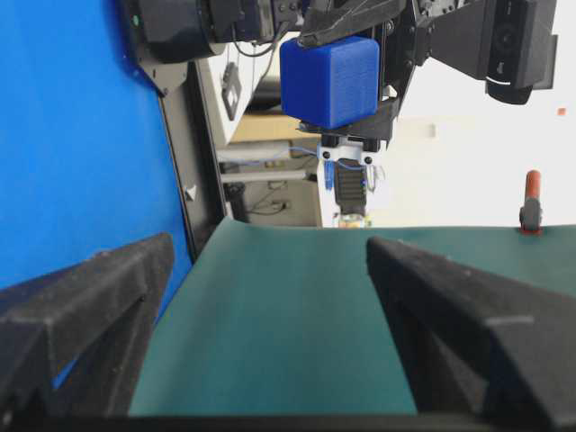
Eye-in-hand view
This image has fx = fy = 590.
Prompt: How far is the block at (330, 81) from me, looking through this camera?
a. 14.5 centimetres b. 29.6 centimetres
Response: b

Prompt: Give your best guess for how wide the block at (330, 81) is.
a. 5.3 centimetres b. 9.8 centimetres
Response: a

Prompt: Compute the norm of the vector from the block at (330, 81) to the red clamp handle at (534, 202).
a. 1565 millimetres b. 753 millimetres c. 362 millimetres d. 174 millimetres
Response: b

